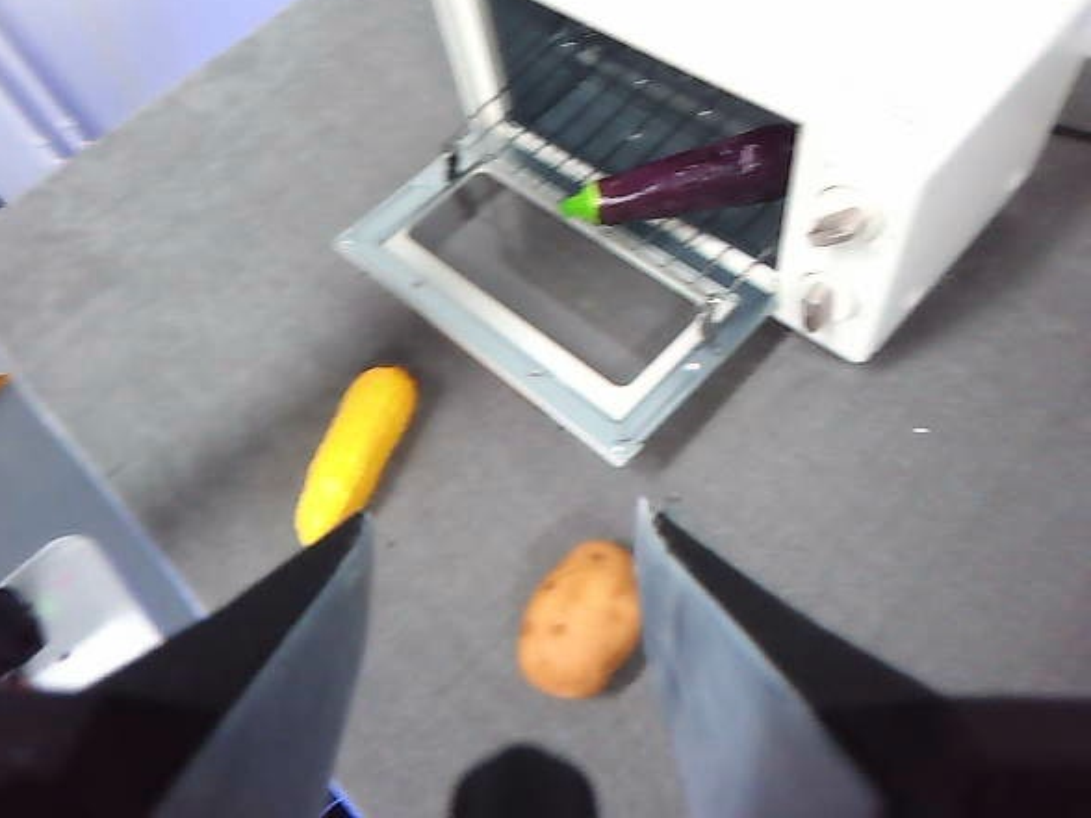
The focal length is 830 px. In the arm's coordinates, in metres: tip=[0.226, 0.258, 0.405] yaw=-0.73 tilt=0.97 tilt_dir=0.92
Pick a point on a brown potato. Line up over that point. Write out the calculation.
Brown potato: at (579, 616)
Spot straight below the gripper: below the picture
Error right in the picture ≈ 0.003 m
Error up in the picture ≈ 0.093 m
Picture right, in the arm's axes = (cos(yaw), sin(yaw)) = (cos(-0.73), sin(-0.73)) = (0.745, -0.667)
Picture up, in the arm's axes = (-sin(yaw), cos(yaw)) = (0.667, 0.745)
Move = error right · picture right + error up · picture up = 0.003 · (0.745, -0.667) + 0.093 · (0.667, 0.745) = (0.064, 0.067) m
Goal = tip + move = (0.226, 0.258) + (0.064, 0.067) = (0.290, 0.325) m
Distance to move = √(0.064² + 0.067²) = 0.093 m
Already lined up (within 0.02 m)? 0.093 ≥ 0.02, so no
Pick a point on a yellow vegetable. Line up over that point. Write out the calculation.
Yellow vegetable: at (359, 449)
Spot straight below the gripper: below the picture
Error right in the picture ≈ -0.138 m
Error up in the picture ≈ 0.213 m
Picture right, in the arm's axes = (cos(yaw), sin(yaw)) = (cos(-0.73), sin(-0.73)) = (0.745, -0.667)
Picture up, in the arm's axes = (-sin(yaw), cos(yaw)) = (0.667, 0.745)
Move = error right · picture right + error up · picture up = -0.138 · (0.745, -0.667) + 0.213 · (0.667, 0.745) = (0.039, 0.251) m
Goal = tip + move = (0.226, 0.258) + (0.039, 0.251) = (0.265, 0.509) m
Distance to move = √(0.039² + 0.251²) = 0.254 m
Already lined up (within 0.02 m)? 0.254 ≥ 0.02, so no
